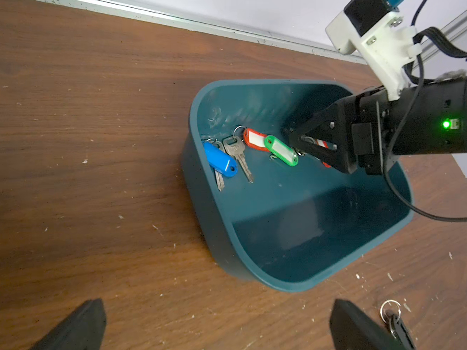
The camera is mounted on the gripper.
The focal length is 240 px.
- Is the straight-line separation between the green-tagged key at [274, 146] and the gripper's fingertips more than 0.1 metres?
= yes
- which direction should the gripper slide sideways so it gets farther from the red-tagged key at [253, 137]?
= left
